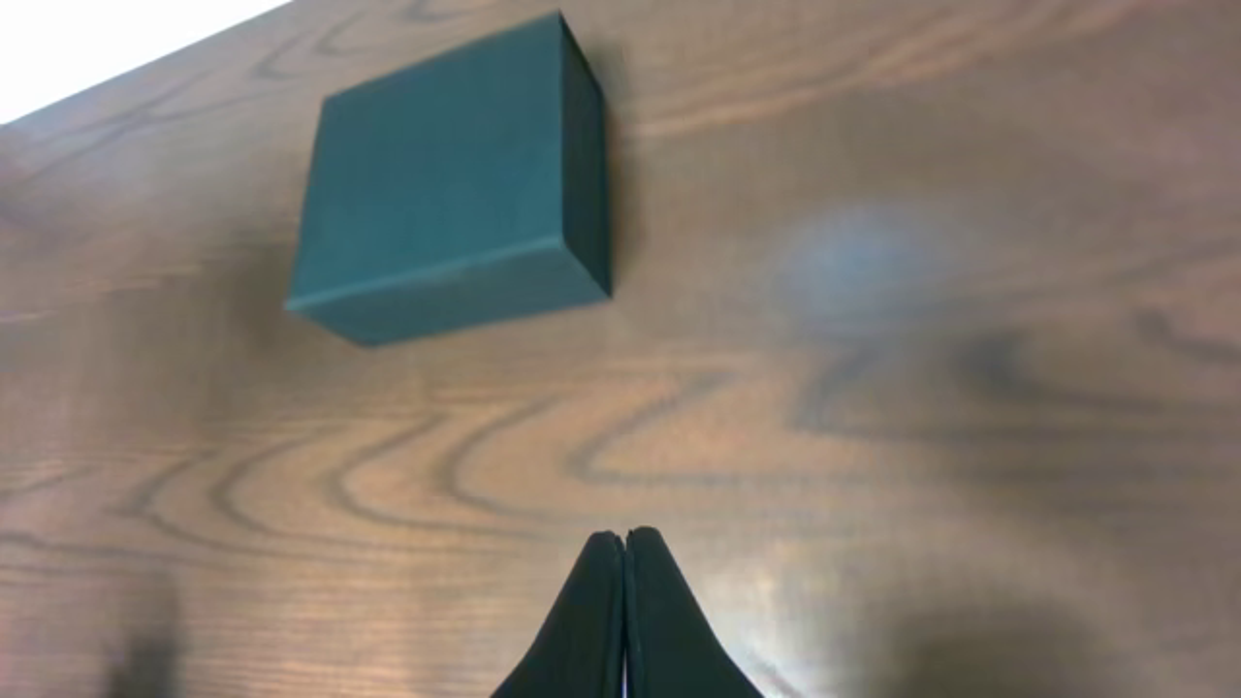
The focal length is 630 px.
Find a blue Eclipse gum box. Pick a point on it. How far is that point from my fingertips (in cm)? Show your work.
Where the fingertips would meet: at (613, 577), depth ≈ 9.5 cm
Blue Eclipse gum box: at (454, 212), depth ≈ 38.5 cm
Forward = object depth − fingertip depth = 38.5 − 9.5 = 29.0 cm
Right of the fingertips ≈ -9.8 cm
Down from the fingertips ≈ -11.7 cm
Straight-line distance = √(forward² + right² + down²) = √(29.0² + (-9.8)² + (-11.7)²) = 32.8 cm
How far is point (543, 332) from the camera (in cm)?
43.2
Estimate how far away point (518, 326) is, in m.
0.440
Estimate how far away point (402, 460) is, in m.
0.436
